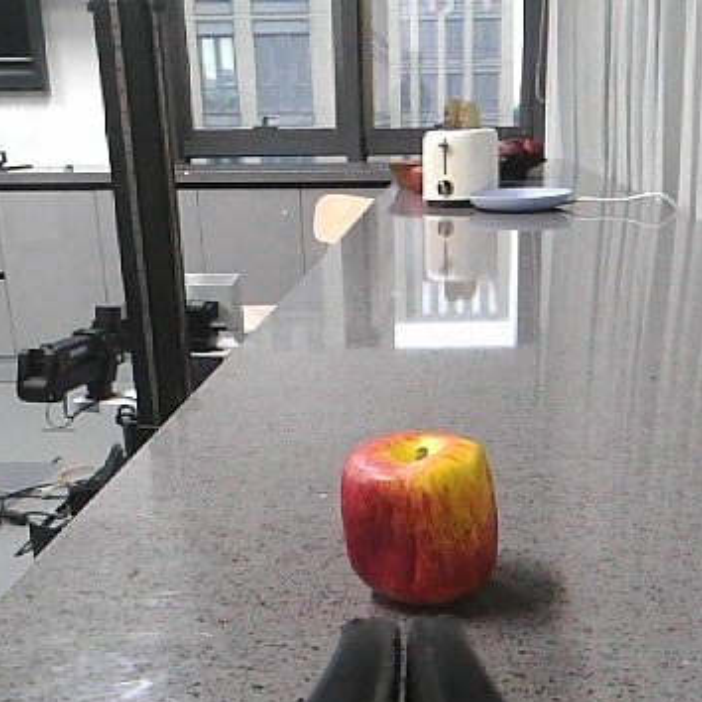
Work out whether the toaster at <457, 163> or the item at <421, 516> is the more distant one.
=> The toaster.
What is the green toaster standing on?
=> The toaster is white, on a grey counter.
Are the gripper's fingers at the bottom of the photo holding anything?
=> No, the gripper's fingers are empty.
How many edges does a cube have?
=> Twelve edges
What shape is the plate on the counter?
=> The plate is round.
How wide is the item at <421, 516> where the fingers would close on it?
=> 0.06 meters.
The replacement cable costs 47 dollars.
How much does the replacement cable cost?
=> The replacement cable costs 47 dollars.
